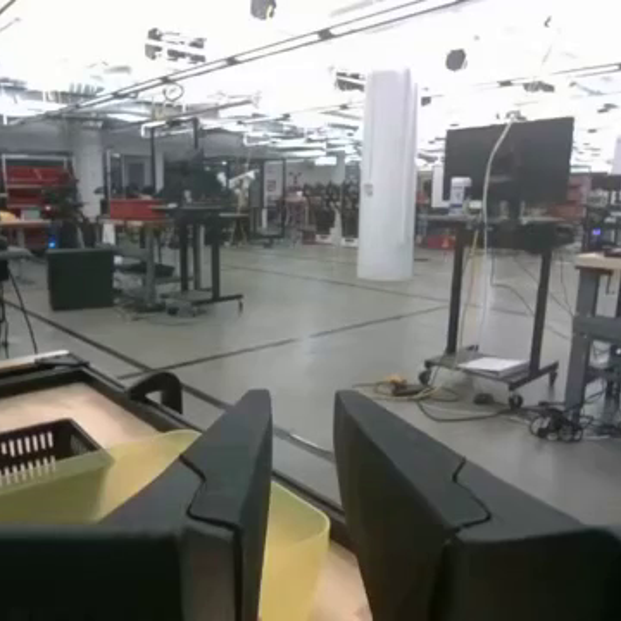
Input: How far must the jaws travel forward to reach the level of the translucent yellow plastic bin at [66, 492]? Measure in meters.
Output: About 0.261 m, forward only.
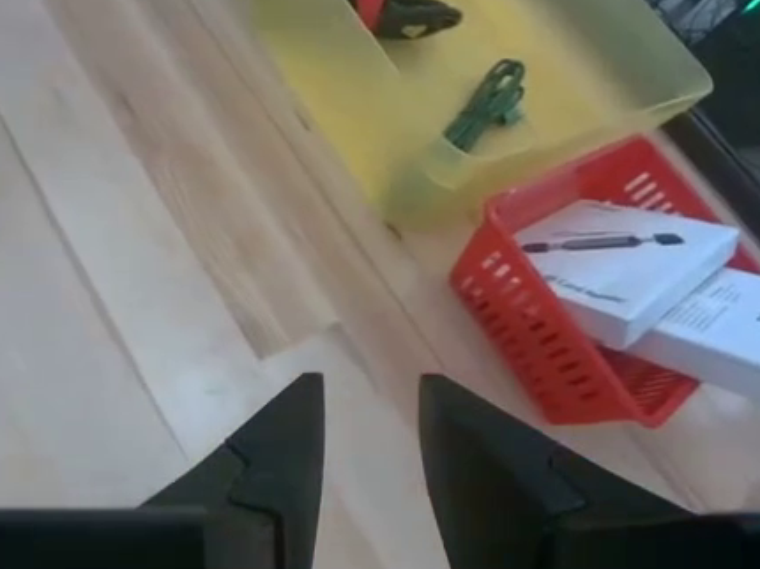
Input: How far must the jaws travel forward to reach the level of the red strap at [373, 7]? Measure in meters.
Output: About 0.278 m, forward only.
